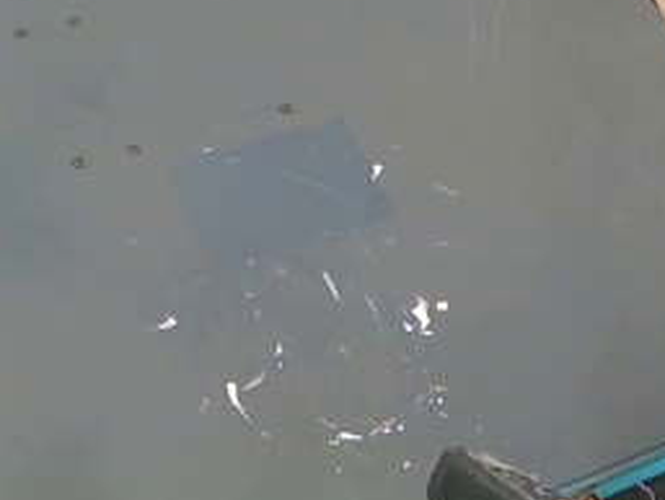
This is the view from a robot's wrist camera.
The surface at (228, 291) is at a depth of 37.3 cm.
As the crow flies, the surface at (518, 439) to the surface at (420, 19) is 20.1 cm.
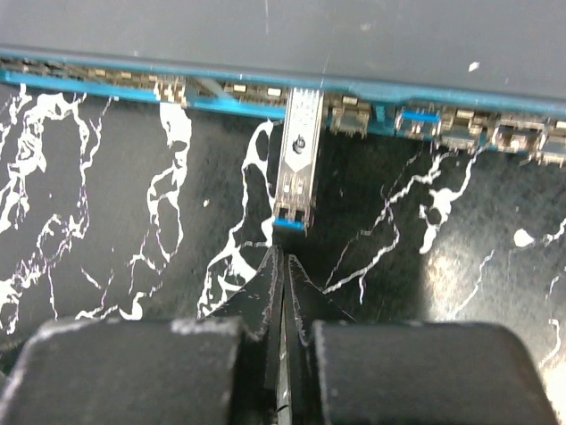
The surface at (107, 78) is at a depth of 16.0 cm.
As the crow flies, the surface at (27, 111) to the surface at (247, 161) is 14.0 cm.
